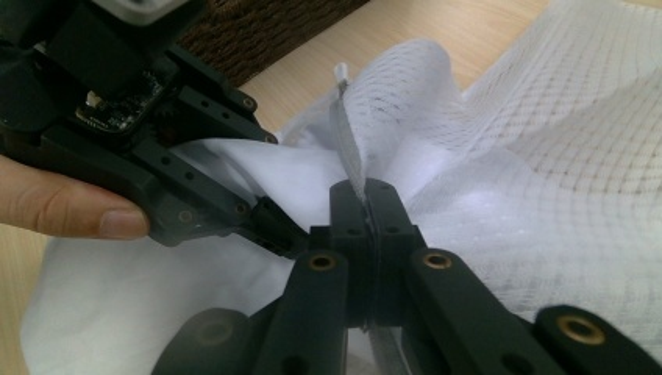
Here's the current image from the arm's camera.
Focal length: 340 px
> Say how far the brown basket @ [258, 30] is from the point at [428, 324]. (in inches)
12.0 in
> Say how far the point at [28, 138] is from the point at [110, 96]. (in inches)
1.0 in
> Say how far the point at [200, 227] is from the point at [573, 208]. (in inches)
8.6 in
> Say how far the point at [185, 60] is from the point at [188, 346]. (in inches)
5.2 in
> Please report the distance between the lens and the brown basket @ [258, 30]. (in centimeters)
30.2 cm
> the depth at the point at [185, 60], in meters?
0.148 m
